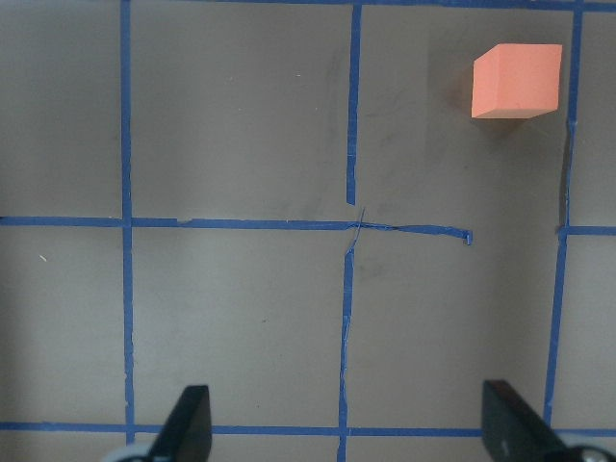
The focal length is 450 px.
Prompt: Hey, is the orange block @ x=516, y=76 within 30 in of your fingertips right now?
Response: yes

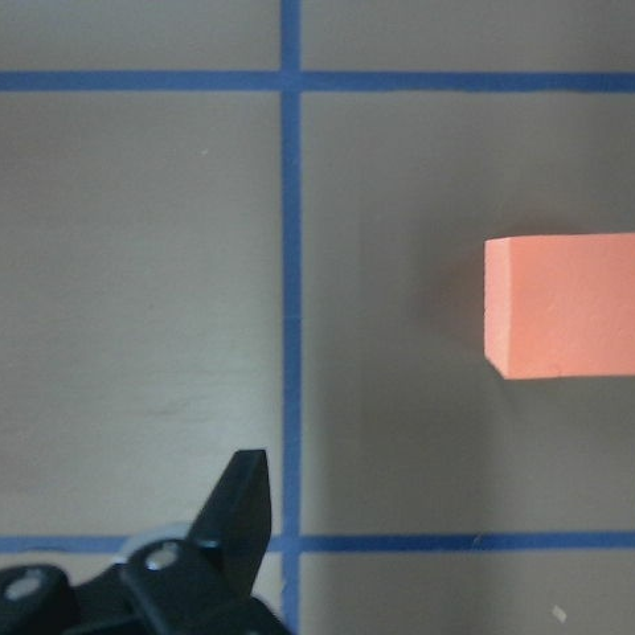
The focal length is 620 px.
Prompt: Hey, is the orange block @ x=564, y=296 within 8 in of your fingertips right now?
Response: yes

